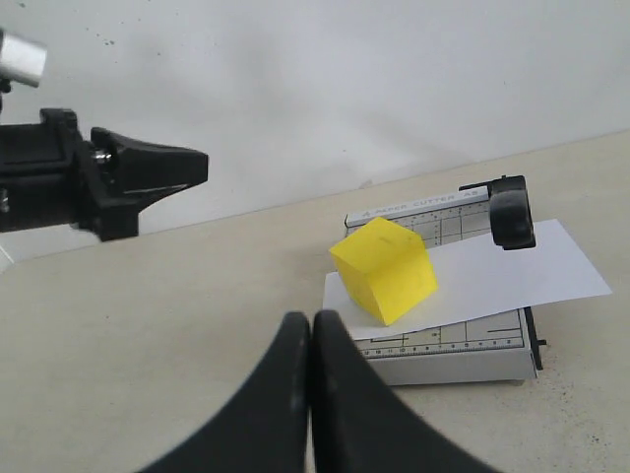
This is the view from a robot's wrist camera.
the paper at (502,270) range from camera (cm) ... 41.7
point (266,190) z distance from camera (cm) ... 78.5
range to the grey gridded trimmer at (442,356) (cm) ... 36.9
